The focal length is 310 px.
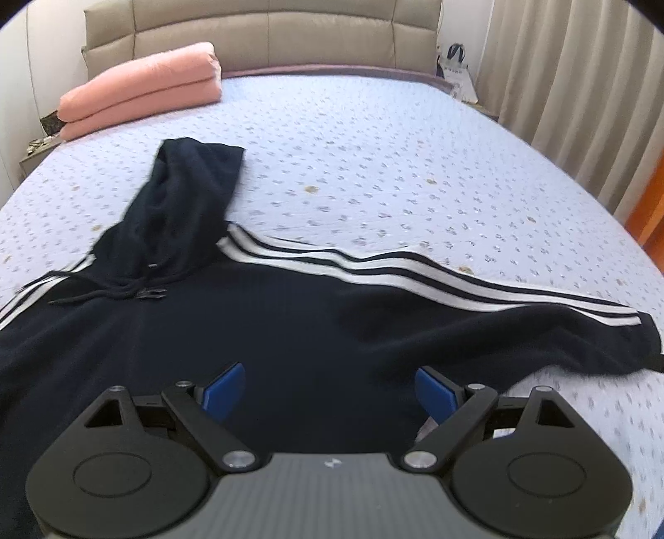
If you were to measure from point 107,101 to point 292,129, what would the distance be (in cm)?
71.6

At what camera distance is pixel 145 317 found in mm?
263

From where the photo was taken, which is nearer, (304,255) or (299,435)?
(299,435)

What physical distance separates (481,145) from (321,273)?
2.331 ft

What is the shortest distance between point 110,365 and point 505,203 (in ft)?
2.10

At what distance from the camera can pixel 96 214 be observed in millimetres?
379

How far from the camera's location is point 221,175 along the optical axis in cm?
36.9

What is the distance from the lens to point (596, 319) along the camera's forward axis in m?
0.30

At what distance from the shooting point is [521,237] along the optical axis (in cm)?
43.5

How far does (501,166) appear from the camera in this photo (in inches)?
25.35

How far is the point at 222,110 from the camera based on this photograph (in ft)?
2.42

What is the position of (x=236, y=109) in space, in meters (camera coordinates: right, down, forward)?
(-0.283, -0.528, 0.744)

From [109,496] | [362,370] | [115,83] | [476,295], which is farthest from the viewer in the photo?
[115,83]

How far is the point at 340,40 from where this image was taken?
119.1cm

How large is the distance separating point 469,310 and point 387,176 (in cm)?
30.9

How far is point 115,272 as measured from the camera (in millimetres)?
292

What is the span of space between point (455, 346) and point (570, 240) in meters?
0.42

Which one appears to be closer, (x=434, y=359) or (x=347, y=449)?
(x=347, y=449)

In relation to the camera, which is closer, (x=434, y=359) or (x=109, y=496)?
(x=109, y=496)

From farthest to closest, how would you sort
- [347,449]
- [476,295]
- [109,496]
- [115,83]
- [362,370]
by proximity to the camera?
[115,83], [476,295], [362,370], [347,449], [109,496]

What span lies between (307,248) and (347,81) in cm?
117.0

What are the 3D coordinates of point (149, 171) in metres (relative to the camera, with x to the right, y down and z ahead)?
(-0.350, -0.232, 0.476)

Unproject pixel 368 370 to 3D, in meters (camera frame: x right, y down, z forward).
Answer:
(0.027, 0.062, 0.245)
